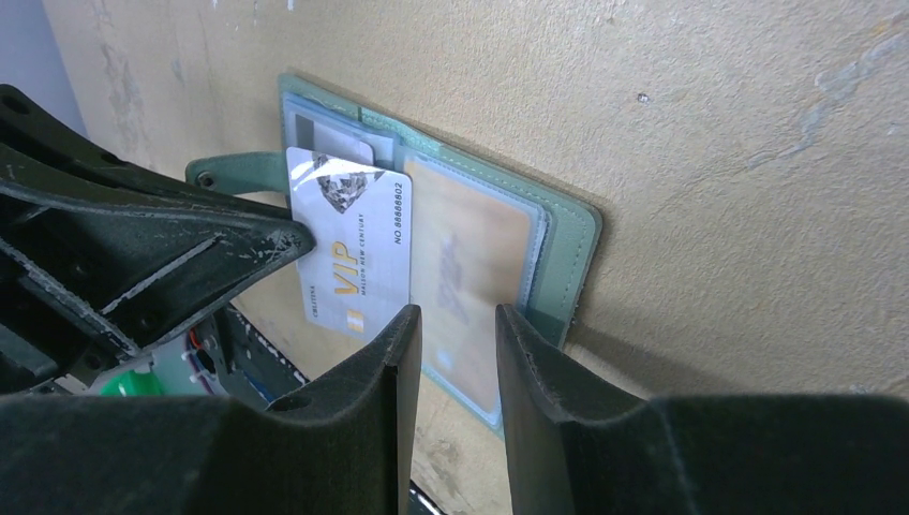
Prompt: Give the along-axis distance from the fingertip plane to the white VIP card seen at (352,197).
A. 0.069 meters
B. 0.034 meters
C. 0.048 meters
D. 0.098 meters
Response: C

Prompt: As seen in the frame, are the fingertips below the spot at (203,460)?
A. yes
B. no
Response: B

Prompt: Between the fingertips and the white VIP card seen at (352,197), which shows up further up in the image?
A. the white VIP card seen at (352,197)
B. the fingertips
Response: A

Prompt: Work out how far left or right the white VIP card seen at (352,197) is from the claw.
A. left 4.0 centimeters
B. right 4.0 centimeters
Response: A

